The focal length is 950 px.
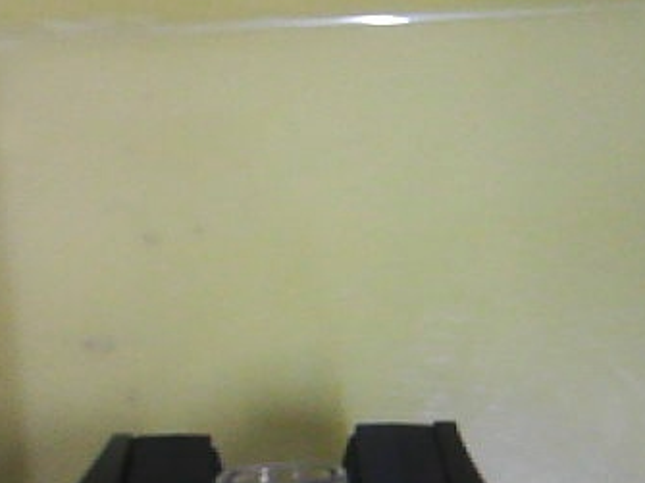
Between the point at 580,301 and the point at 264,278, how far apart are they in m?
0.058

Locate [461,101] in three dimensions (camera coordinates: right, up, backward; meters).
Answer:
(0.026, 0.026, -0.179)

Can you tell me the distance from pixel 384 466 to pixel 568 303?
3.37 inches

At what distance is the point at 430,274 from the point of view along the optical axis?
6.64 inches

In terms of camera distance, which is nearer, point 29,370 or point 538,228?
point 29,370

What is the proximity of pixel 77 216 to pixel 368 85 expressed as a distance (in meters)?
0.058

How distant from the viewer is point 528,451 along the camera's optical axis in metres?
0.164

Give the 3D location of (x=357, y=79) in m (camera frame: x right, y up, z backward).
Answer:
(0.006, 0.030, -0.175)

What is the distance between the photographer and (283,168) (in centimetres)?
16.8

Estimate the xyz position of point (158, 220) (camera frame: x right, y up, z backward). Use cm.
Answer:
(-2.8, 0.4, -16.1)

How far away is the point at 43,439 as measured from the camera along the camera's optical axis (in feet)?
0.484

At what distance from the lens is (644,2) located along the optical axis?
0.191 meters

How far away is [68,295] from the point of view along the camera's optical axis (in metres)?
0.154

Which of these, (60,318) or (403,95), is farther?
(403,95)

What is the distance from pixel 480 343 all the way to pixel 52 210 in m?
0.077

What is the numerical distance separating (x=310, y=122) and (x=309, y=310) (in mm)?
35

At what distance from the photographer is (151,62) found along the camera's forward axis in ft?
0.548

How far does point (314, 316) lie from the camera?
0.533 feet

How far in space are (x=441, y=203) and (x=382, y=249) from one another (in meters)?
0.015

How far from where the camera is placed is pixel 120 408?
0.152m
